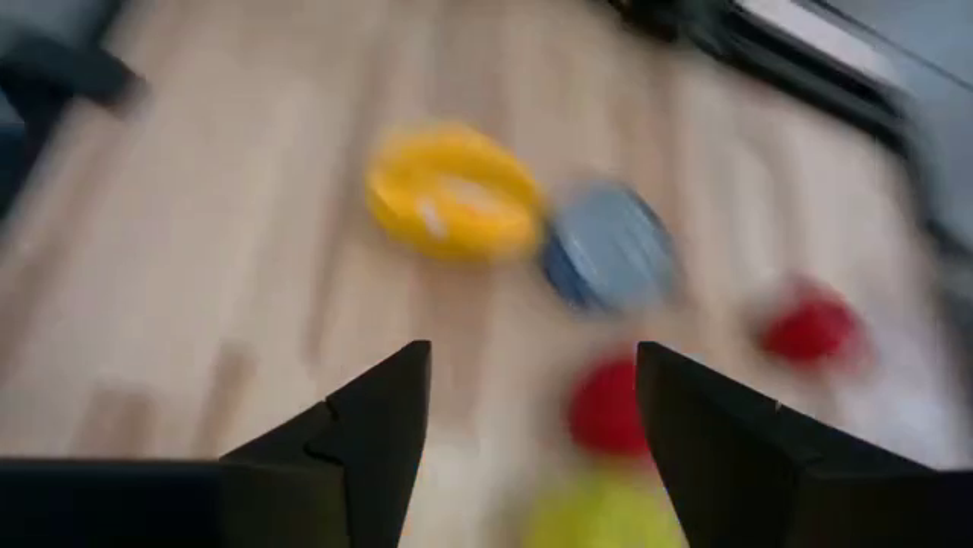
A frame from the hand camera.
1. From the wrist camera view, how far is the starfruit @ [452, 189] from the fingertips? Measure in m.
0.168 m away.
